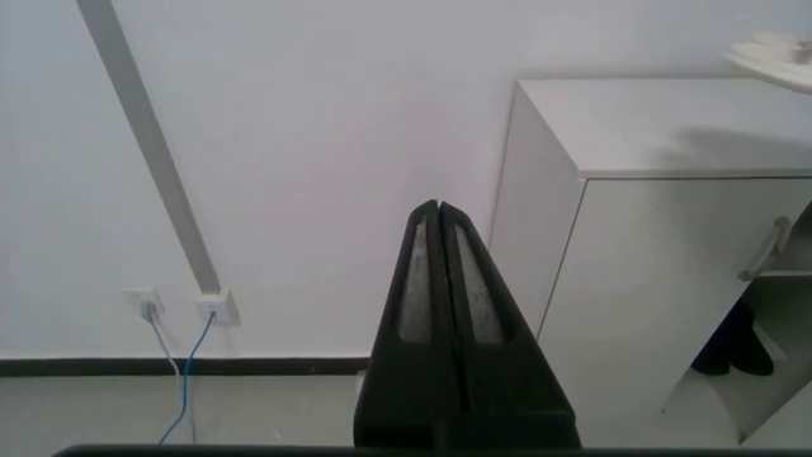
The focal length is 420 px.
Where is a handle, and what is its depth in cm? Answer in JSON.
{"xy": [749, 274], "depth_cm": 53.8}
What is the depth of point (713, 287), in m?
0.56
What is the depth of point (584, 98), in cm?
60.3
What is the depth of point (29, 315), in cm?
103.9
